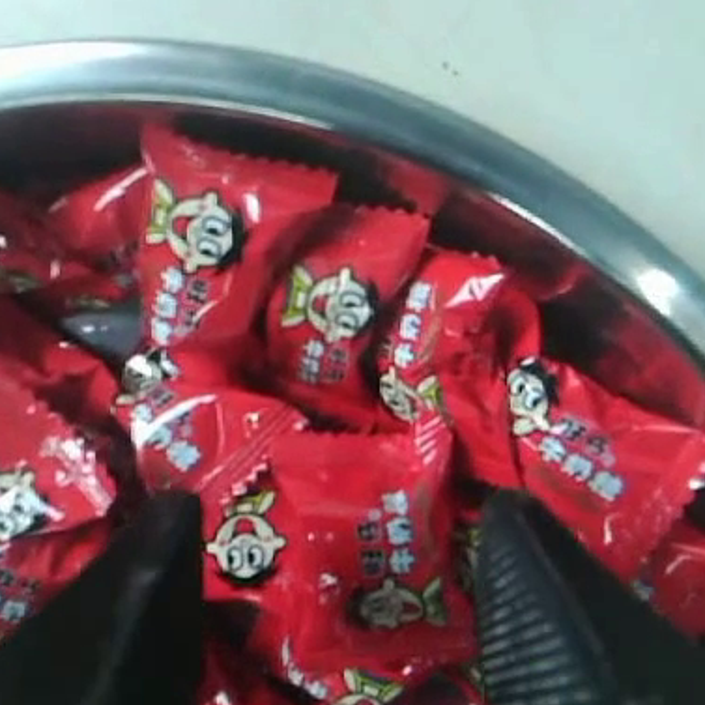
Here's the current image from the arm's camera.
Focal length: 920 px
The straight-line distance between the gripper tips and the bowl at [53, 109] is 3.0 in.
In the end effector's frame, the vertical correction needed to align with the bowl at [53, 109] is 2.0 in up.
